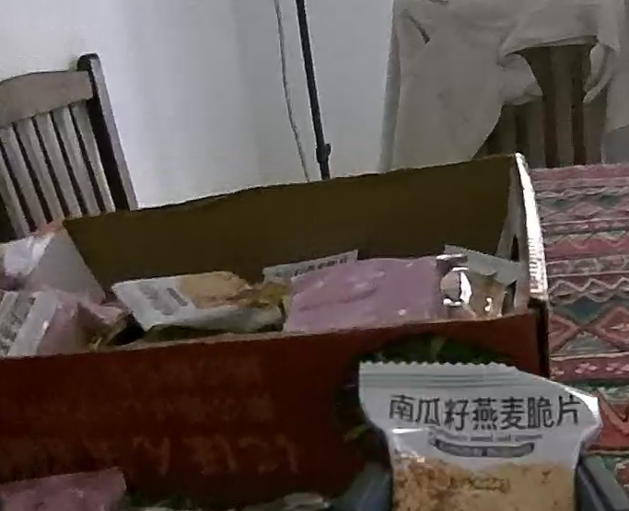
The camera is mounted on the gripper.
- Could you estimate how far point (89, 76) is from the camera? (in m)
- The depth is 1.278 m.
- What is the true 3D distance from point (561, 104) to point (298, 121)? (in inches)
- ~37.9 in
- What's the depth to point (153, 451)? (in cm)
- Roughly 24.2 cm.
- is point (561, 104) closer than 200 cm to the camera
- yes
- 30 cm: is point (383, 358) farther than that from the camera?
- no
